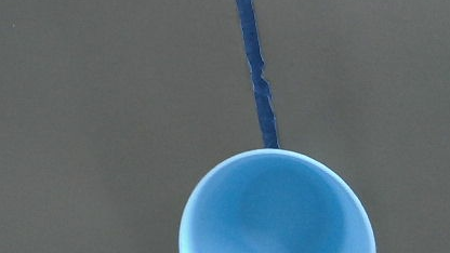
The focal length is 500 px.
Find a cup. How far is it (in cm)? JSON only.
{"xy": [277, 238], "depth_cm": 26.9}
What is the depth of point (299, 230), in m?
0.267
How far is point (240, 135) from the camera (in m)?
0.287
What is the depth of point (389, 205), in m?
0.266
